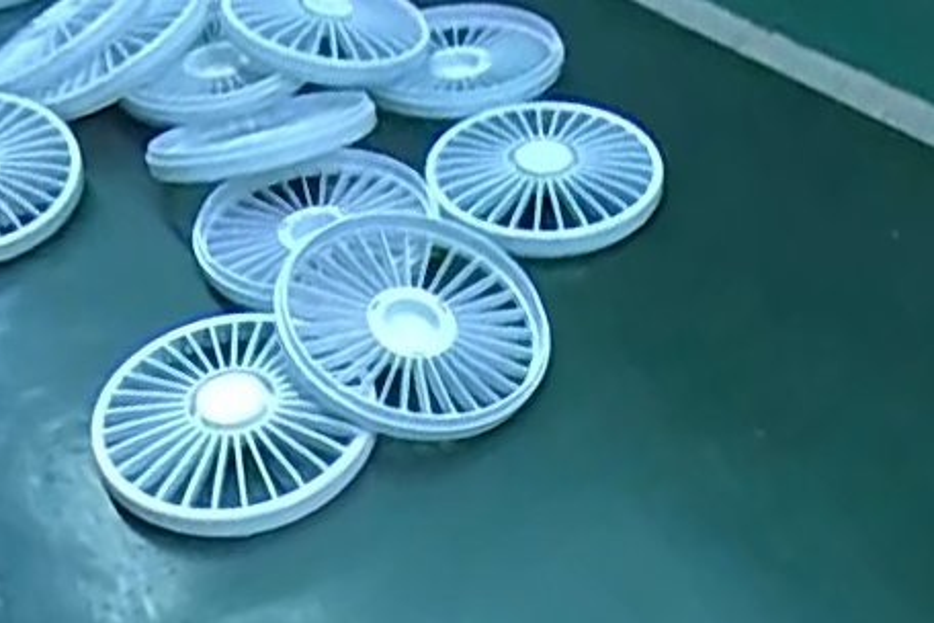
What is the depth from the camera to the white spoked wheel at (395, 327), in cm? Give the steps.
Edge pixels: (277, 327), (550, 327)
Real size across the view ≈ 9.1 cm
Size in the image = 550 - 277 = 273 px
Focal length ≈ 1170 px
Distance from the camera = focal length × real size / size in the image = 1170 × 9.1 / 273 = 39.0 cm
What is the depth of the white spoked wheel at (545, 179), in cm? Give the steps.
Edge pixels: (425, 179), (665, 179)
Real size across the view ≈ 9.4 cm
Size in the image = 665 - 425 = 240 px
Distance from the camera = focal length × real size / size in the image = 1170 × 9.4 / 240 = 45.8 cm
